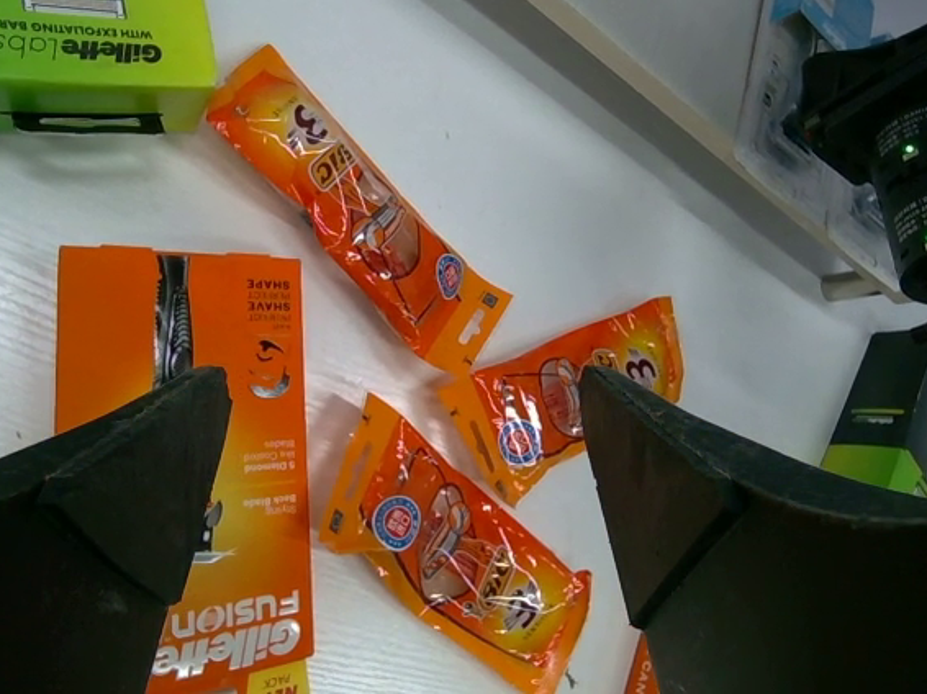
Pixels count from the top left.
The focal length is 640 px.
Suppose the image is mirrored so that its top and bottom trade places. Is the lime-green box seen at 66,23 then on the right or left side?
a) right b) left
b) left

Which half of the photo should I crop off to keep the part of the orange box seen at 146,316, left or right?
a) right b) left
a) right

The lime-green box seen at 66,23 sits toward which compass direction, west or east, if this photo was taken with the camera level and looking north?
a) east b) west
b) west

